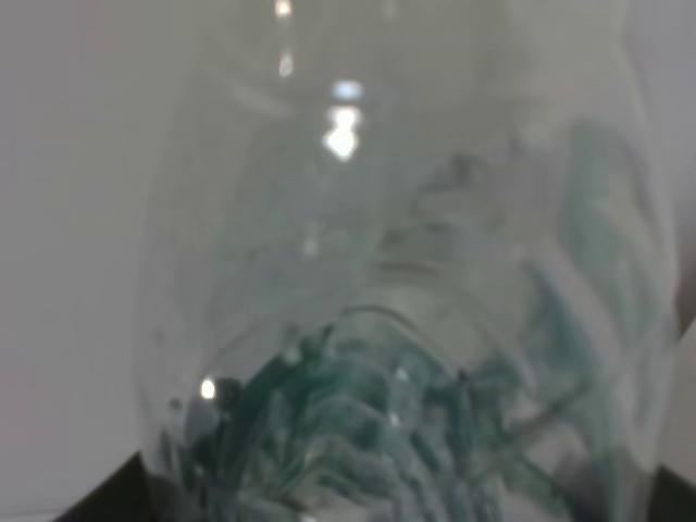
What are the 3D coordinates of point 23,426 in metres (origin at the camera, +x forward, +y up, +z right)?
(0.268, -0.068, -0.130)

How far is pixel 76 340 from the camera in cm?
25.1

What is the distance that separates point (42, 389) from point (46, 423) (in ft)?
0.060

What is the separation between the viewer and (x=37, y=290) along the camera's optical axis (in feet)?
0.782

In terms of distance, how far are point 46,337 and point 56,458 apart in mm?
62

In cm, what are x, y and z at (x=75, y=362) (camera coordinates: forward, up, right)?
(25.6, -4.1, -10.4)

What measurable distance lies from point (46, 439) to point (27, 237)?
0.092 m

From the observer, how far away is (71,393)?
10.39 inches

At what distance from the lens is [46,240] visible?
0.234m

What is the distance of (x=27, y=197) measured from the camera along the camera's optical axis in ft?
0.746

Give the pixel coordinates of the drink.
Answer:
(402, 327)

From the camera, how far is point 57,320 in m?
0.244

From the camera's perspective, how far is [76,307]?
0.244m

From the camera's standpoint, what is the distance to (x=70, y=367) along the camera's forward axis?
25.7cm
